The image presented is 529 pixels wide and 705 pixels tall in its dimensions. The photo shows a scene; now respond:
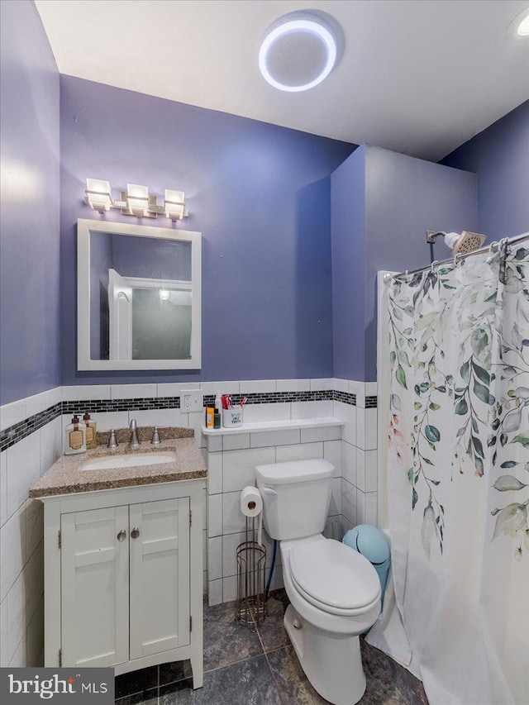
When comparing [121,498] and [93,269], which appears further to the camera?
[93,269]

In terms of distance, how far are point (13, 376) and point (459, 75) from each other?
2.36 meters

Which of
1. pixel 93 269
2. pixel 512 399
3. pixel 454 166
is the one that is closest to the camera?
pixel 512 399

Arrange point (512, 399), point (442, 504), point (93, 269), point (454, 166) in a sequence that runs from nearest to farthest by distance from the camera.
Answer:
point (512, 399) < point (442, 504) < point (93, 269) < point (454, 166)

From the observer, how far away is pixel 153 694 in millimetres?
1207

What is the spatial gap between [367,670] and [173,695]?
80 centimetres

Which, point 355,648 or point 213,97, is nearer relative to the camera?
point 355,648

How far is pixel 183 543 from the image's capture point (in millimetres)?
1224

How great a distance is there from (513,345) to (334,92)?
154cm

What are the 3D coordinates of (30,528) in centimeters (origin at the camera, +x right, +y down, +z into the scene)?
(-88, 66, 116)

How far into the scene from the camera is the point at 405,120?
1.84 meters

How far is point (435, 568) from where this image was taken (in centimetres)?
134

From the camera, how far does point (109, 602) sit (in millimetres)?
1146

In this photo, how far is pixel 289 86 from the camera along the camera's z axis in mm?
1503

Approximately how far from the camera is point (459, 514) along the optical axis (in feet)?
4.04

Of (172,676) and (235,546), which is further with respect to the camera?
(235,546)

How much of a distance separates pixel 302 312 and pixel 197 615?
1.56 metres

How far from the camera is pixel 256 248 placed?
6.01 ft

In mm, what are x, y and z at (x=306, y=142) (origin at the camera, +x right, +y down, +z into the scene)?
(265, -1333, 1950)

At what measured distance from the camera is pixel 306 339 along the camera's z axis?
6.33 ft

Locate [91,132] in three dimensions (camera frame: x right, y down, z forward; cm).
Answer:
(-89, -113, 158)

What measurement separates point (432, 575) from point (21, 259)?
2.06m

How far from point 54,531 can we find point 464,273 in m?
1.84
